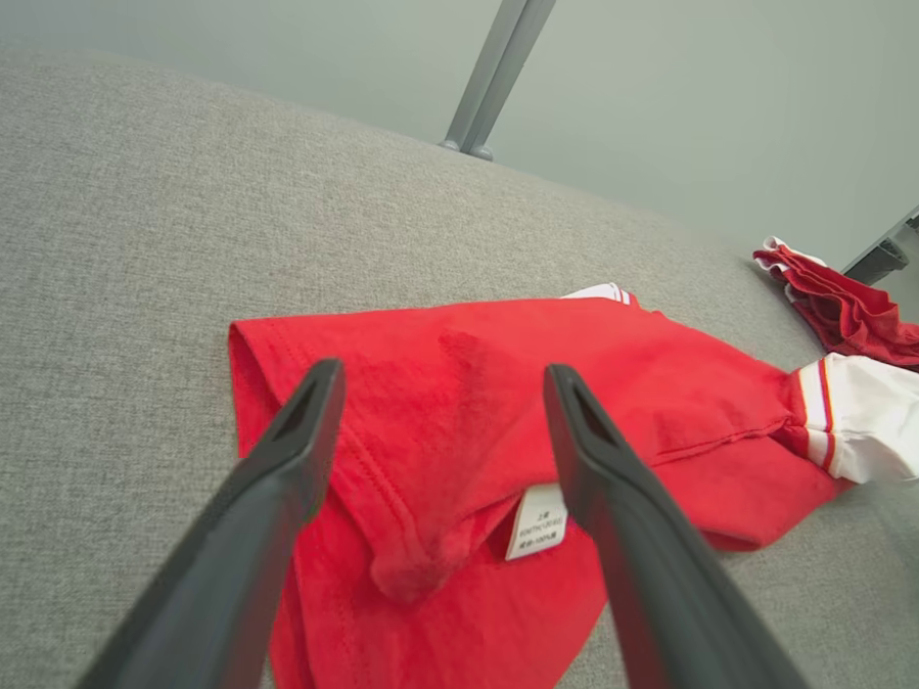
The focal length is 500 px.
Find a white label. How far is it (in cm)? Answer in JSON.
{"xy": [540, 514], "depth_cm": 16.7}
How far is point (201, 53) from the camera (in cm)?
58.4
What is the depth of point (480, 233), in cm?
32.0
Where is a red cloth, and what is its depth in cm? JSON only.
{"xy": [431, 632], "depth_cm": 15.6}
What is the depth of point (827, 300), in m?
0.42
